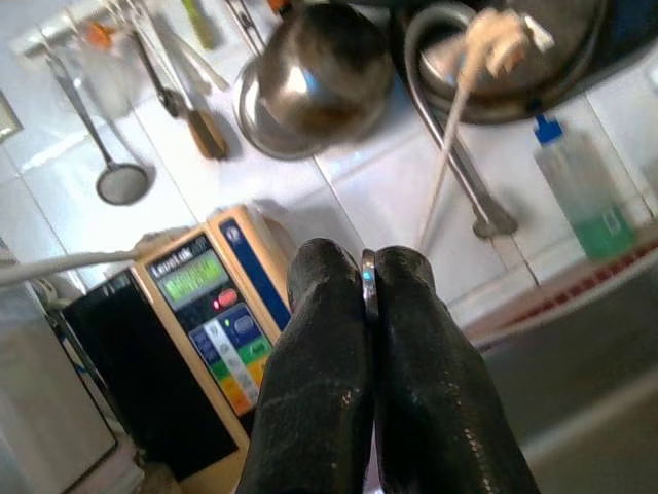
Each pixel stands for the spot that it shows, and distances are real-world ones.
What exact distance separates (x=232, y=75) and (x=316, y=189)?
0.202m

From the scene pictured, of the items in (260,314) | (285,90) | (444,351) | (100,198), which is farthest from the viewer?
(100,198)

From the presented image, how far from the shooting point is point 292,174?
0.601m

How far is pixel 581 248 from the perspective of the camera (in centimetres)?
59.8

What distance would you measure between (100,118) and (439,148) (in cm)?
48.6

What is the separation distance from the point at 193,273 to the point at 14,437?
0.194 m

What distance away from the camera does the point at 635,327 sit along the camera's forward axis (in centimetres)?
50.5

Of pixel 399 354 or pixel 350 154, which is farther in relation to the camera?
pixel 350 154

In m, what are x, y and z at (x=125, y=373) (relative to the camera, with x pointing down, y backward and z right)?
(0.134, -0.436, -0.218)

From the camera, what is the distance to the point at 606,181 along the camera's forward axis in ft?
1.976

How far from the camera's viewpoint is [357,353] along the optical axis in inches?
2.44

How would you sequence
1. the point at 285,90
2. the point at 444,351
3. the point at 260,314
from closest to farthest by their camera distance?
the point at 444,351, the point at 260,314, the point at 285,90

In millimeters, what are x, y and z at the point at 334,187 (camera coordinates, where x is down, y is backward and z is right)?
(-85, -601, 4)

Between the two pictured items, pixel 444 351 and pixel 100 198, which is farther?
pixel 100 198

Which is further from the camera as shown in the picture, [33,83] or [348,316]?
[33,83]

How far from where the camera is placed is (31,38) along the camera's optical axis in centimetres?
57.9

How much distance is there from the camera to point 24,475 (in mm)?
293

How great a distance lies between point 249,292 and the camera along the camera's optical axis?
43.4 cm

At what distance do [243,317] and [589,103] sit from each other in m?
0.574

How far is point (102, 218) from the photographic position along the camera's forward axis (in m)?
0.600

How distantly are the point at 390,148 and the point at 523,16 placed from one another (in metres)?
0.232

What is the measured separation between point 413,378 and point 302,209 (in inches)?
21.58

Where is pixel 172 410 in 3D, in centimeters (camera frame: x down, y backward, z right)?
(17.2, -43.5, -16.8)
